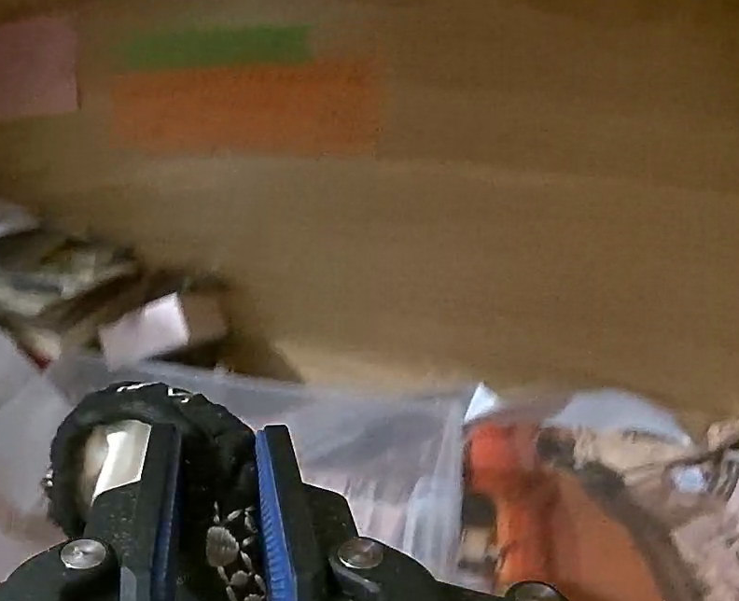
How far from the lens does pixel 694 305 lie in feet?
1.217

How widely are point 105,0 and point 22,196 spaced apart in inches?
7.69

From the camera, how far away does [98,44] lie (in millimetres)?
375

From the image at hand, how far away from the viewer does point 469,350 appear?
421 millimetres

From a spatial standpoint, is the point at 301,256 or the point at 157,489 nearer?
the point at 157,489

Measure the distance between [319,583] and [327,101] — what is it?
1.125 ft

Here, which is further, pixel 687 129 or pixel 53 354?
pixel 53 354

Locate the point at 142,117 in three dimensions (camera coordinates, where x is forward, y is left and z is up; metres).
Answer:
(0.395, 0.166, 0.141)

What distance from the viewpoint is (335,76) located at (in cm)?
36.3

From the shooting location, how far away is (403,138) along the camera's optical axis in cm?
37.1

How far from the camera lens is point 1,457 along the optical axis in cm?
27.4

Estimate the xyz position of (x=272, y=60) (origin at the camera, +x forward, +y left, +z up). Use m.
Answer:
(0.364, 0.059, 0.163)

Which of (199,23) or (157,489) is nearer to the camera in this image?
(157,489)

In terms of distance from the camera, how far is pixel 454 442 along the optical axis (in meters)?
0.295

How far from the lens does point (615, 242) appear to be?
0.369 m

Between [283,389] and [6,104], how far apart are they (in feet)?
1.145

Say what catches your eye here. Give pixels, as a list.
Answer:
- clear bin (360, 442)
- black-and-white cap (235, 560)

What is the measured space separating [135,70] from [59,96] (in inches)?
3.07
